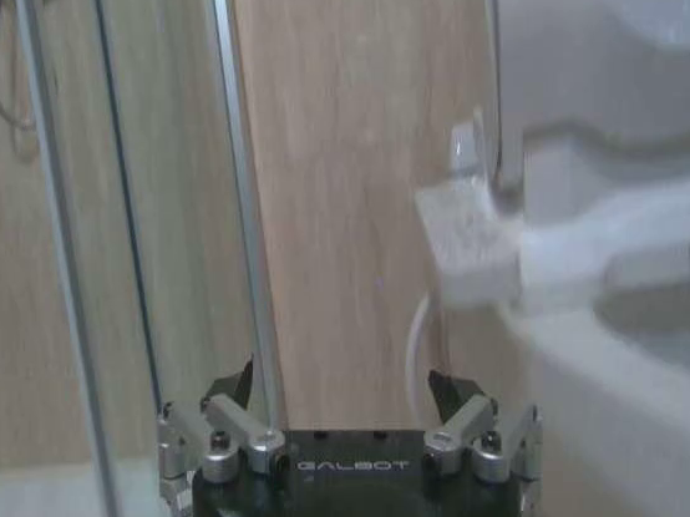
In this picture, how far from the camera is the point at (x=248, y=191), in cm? 78.3 cm
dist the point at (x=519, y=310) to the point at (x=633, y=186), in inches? 6.1 in
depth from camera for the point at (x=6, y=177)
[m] 0.854 m
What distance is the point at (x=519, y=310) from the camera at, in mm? 382 mm
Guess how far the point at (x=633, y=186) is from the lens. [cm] 41.0 cm
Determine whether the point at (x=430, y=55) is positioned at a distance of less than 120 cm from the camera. yes
